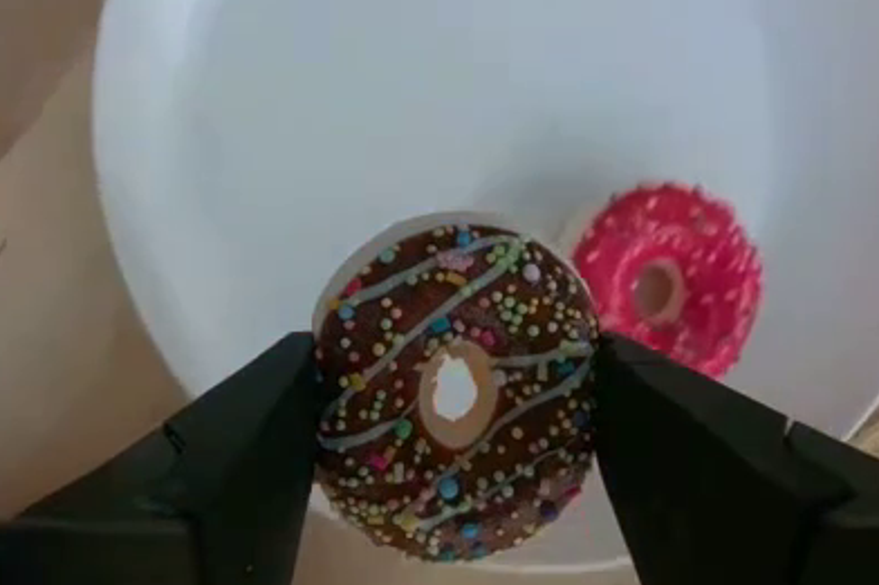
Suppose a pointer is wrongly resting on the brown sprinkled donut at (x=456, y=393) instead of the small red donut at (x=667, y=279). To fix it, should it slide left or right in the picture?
Right
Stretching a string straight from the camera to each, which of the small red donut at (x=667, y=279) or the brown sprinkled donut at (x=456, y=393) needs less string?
The brown sprinkled donut
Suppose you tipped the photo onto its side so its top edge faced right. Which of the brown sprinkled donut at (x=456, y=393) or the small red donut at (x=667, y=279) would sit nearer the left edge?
The brown sprinkled donut
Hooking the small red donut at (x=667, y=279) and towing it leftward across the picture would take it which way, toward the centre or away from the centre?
Toward the centre
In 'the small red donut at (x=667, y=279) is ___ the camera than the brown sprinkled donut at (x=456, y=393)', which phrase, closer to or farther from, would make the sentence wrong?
Closer to
